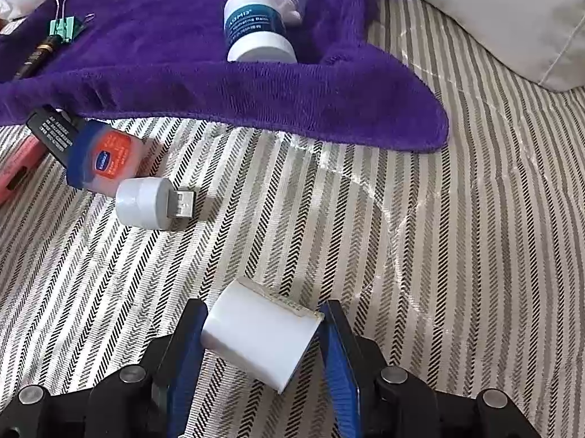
Question: What's the minimum gripper opening that fits around the white tape roll at (261,331)? Answer in a sentence.
Answer: The real-world width of the white tape roll at (261,331) is close to 0.031 m.

Question: I'd like the distance from the camera to the white tape roll at (261,331). Answer in a sentence.
Answer: The camera sees the white tape roll at (261,331) at a depth of 0.099 m.

Question: Depth to the herringbone-striped bedspread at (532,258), please. Answer in a sentence.
Answer: Along the camera's viewing axis, the herringbone-striped bedspread is 0.123 m out.

Question: What is the distance between the camera and the purple towel? Answer in a sentence.
Answer: From the viewpoint of this photo, the purple towel is 0.220 m away.

